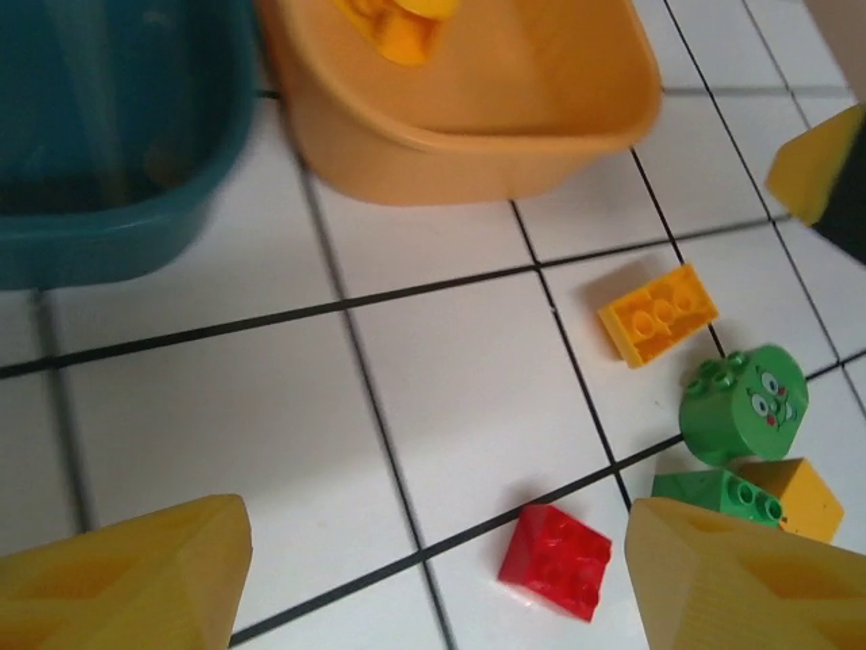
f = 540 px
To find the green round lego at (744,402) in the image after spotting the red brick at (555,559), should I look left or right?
Right

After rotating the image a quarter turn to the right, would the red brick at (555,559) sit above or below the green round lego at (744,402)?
Above

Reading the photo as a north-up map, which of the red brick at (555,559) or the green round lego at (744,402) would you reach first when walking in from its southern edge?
The red brick

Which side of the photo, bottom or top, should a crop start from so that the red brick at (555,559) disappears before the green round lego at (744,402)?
Bottom

